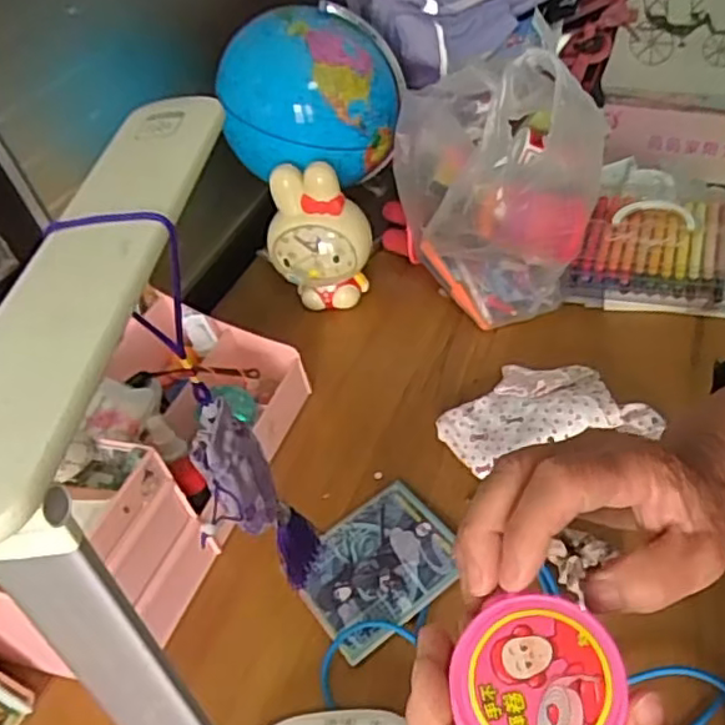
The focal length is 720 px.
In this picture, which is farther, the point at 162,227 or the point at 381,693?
the point at 381,693

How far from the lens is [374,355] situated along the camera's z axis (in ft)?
3.01

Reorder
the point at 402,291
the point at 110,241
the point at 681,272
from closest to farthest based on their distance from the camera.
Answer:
the point at 110,241, the point at 681,272, the point at 402,291

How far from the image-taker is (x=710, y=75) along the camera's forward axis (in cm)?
121.3

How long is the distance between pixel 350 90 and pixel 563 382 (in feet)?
1.40

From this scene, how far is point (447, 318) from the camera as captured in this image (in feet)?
3.00

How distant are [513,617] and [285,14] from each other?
2.558 ft

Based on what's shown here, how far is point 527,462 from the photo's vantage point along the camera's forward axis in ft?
0.90

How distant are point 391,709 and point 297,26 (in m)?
0.71

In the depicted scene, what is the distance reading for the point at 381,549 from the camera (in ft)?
2.25

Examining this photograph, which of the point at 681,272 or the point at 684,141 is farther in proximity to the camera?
the point at 684,141

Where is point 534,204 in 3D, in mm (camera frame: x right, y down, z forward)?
(182, -166, 738)

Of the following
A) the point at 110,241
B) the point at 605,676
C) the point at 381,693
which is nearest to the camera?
the point at 605,676

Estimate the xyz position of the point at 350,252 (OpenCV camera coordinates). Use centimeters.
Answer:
(-1.0, -13.4, 89.9)

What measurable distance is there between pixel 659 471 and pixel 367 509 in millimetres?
475

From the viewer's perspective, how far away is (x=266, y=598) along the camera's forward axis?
2.214 ft

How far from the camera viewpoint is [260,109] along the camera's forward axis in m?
0.88

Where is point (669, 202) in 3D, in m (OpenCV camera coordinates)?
(0.392, -0.204, 0.871)

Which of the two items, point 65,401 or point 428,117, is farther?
point 428,117

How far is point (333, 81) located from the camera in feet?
2.78

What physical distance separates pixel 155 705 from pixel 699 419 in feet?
0.91

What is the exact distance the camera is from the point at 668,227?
2.697ft

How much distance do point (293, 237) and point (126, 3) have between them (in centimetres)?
29.6
